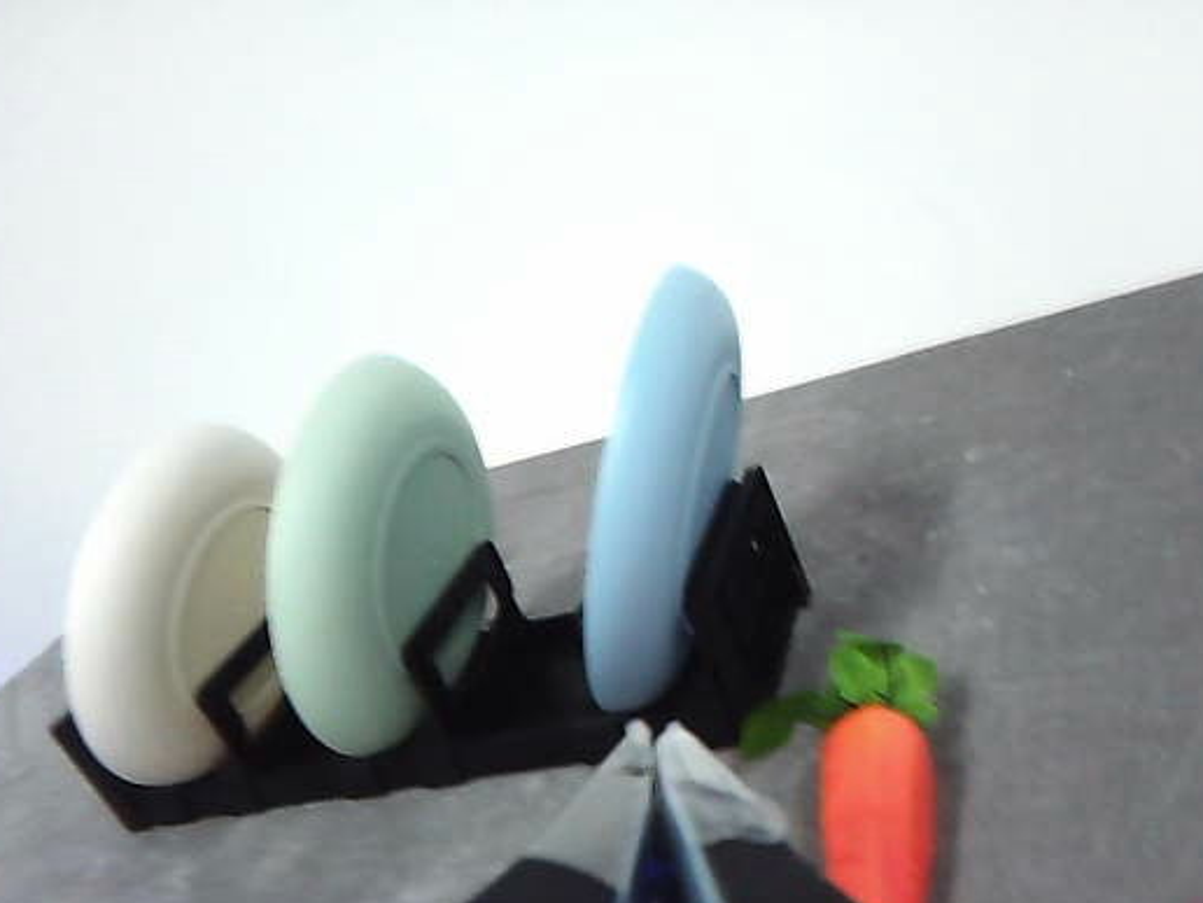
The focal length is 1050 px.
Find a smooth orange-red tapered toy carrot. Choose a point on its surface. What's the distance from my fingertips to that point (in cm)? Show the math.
Where the fingertips would meet: at (656, 759), depth ≈ 13.4 cm
Smooth orange-red tapered toy carrot: at (875, 752), depth ≈ 37.0 cm
Forward = object depth − fingertip depth = 37.0 − 13.4 = 23.6 cm
Right of the fingertips ≈ 7.7 cm
Down from the fingertips ≈ 4.3 cm
Straight-line distance = √(forward² + right² + down²) = √(23.6² + 7.7² + 4.3²) = 25.2 cm
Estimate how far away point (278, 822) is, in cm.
55.2
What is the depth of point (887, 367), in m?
0.761
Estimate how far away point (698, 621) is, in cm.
42.5
